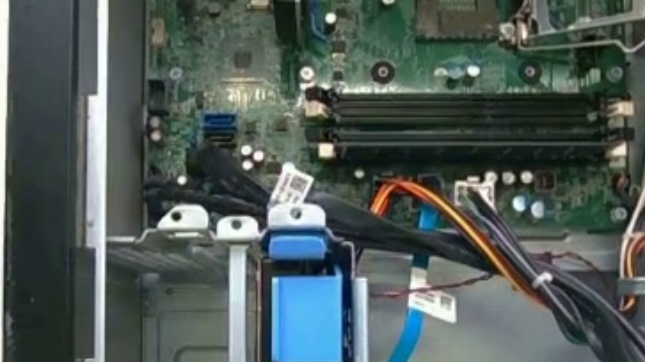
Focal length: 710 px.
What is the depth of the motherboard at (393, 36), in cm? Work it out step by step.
True size ≈ 23.5 cm
Endpoints: (150, 32), (620, 40)
Size in pixels = √((620 − 150)² + (40 − 32)²) = 470 px
Depth = focal length × true size / size in pixels = 710 × 23.5 / 470 = 35.5 cm
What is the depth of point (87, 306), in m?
0.200
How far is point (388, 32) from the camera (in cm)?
35.8
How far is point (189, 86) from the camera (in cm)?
35.6
